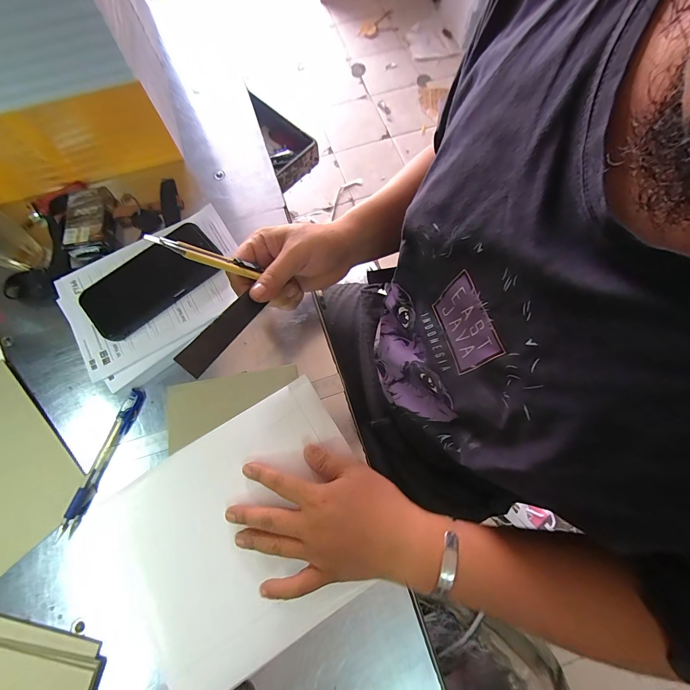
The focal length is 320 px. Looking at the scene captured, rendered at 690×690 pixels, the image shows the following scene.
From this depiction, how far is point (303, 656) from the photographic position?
303 mm

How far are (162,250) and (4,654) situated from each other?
0.425 meters

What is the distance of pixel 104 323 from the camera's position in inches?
14.55

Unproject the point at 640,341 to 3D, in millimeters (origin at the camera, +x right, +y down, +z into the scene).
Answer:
(134, -1, 146)

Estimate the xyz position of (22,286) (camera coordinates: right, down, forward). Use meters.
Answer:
(-0.416, -0.075, 0.416)

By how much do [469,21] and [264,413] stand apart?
1877mm

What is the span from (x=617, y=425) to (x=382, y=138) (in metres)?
1.612

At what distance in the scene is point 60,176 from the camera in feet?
1.469

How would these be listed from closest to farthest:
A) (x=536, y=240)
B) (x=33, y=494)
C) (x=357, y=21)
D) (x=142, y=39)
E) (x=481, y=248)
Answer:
(x=536, y=240) < (x=481, y=248) < (x=33, y=494) < (x=142, y=39) < (x=357, y=21)

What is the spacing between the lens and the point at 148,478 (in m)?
0.352

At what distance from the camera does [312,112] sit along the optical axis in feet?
5.157

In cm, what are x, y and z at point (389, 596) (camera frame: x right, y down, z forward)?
(4.3, 24.5, 31.5)

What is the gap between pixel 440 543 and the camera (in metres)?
0.269

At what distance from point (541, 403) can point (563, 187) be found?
119mm

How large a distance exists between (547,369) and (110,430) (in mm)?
424

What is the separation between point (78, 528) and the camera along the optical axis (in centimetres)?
33.5

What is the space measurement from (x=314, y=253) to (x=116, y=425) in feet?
0.962

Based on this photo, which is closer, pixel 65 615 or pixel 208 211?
pixel 65 615

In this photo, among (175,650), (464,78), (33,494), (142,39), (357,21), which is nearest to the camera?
(464,78)

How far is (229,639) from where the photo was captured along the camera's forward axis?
306 millimetres

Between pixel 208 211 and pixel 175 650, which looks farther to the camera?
pixel 208 211

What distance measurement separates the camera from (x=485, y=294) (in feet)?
0.718
